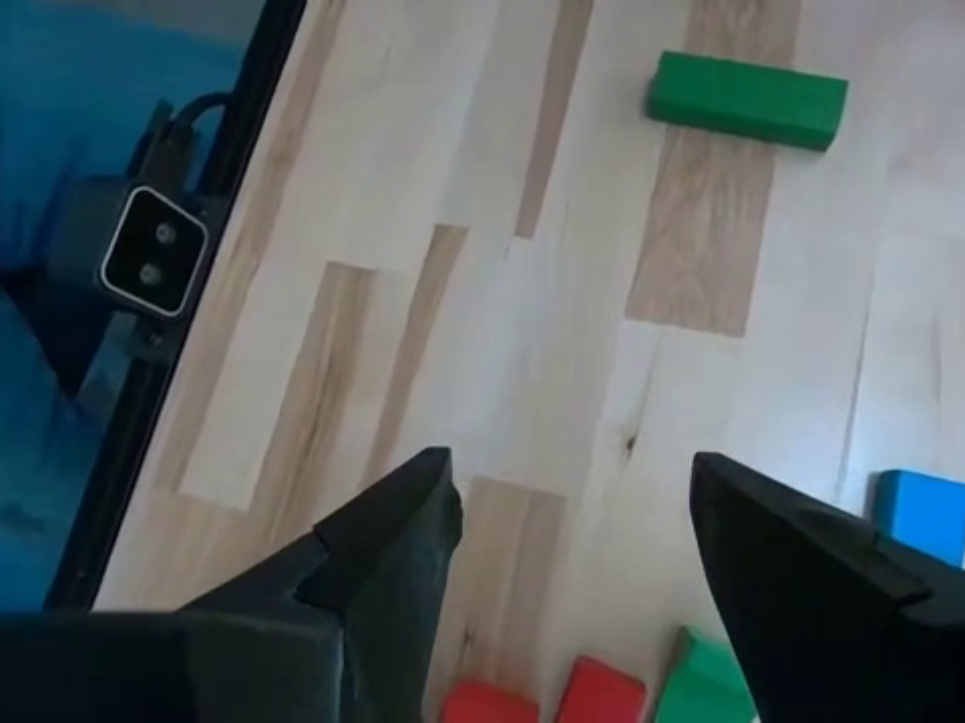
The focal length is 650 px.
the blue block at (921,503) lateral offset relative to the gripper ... Right by 12.4 cm.
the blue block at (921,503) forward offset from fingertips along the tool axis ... 8.9 cm.
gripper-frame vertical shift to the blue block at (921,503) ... Down by 6.2 cm.
